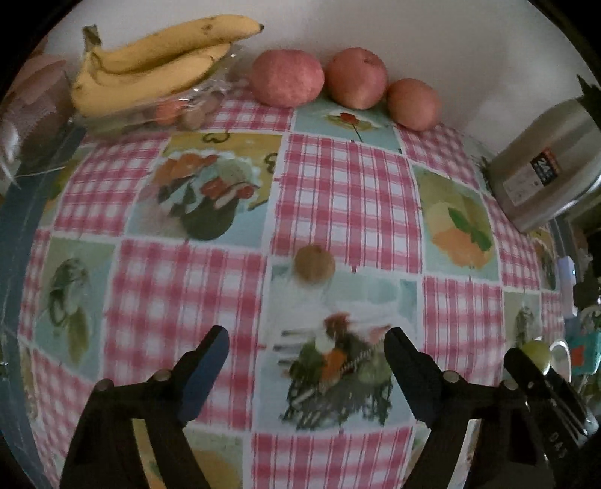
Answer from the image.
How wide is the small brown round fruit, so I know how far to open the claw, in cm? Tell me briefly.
The estimated width of the small brown round fruit is 2.7 cm.

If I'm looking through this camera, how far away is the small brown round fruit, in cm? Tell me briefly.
The estimated depth of the small brown round fruit from the camera is 14.3 cm.

